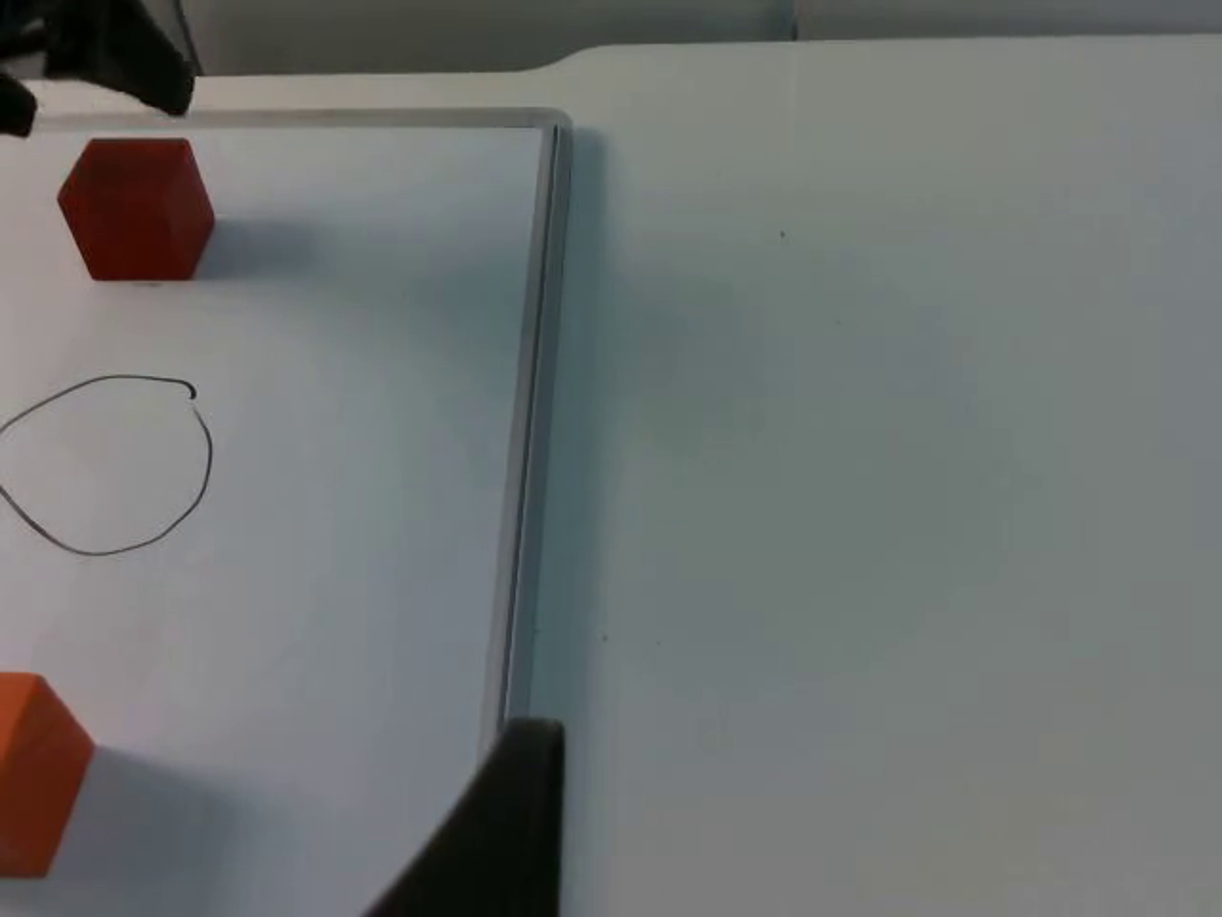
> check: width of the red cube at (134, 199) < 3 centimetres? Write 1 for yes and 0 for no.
0
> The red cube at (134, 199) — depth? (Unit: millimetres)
Approx. 543 millimetres
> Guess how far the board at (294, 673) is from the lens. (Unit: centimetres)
Approx. 43.4 centimetres
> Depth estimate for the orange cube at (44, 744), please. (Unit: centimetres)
Approx. 38.4 centimetres
